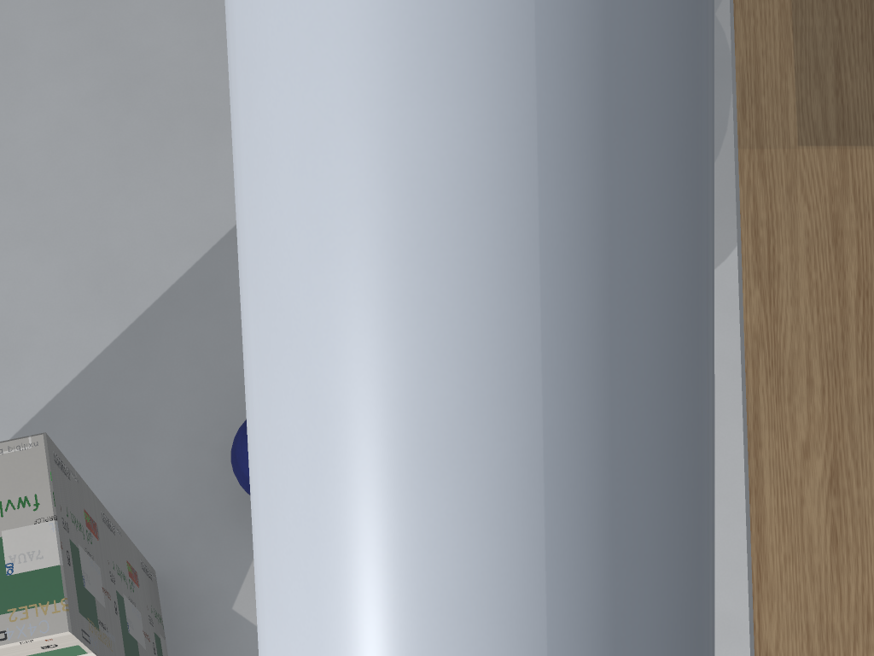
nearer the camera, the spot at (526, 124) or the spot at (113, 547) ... spot at (526, 124)
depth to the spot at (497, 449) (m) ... 0.287
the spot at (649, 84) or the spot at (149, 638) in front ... spot at (649, 84)
